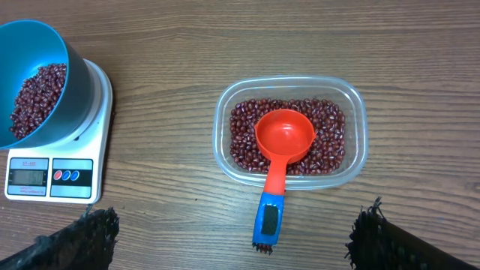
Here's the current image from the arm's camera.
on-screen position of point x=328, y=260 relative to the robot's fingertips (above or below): below
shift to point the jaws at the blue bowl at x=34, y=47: 29.5 cm to the left, 4.0 cm up
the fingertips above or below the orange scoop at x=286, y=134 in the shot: below
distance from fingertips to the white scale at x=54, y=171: 37.4 cm
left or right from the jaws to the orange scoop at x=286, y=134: right
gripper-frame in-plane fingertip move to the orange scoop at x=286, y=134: 5.7 cm to the right, 5.2 cm down
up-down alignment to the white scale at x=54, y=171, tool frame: 12.6 cm down
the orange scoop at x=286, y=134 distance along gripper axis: 19.7 cm
